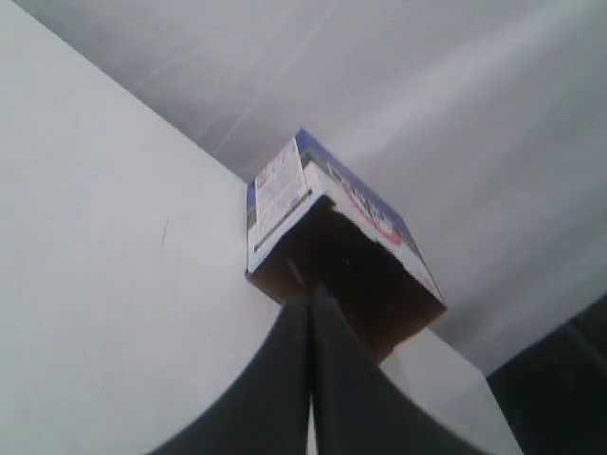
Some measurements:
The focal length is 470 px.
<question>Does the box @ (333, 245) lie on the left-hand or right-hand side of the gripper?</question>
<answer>Right.</answer>
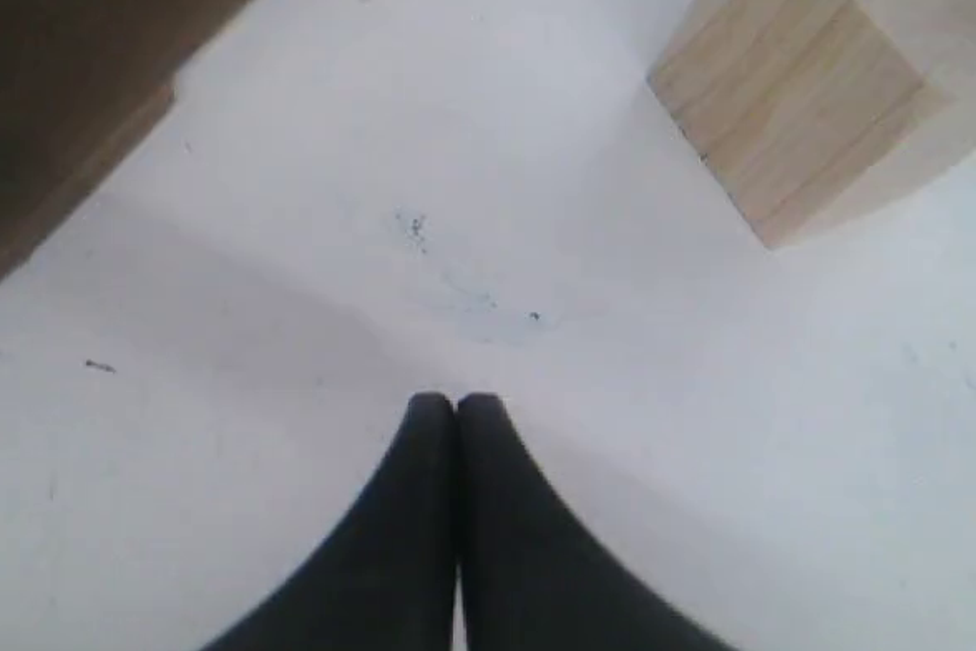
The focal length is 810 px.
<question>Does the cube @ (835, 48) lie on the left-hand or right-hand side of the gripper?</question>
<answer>Right.</answer>
